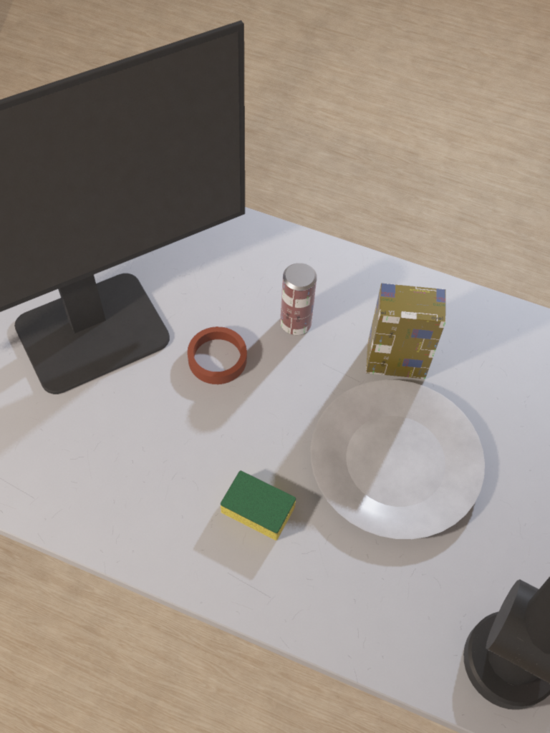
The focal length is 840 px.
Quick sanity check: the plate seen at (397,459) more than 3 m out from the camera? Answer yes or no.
no
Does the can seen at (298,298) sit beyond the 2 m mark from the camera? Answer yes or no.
no
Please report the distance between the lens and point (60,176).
1.08 m
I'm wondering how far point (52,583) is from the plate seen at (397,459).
1.14 m
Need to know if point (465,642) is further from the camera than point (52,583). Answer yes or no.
no
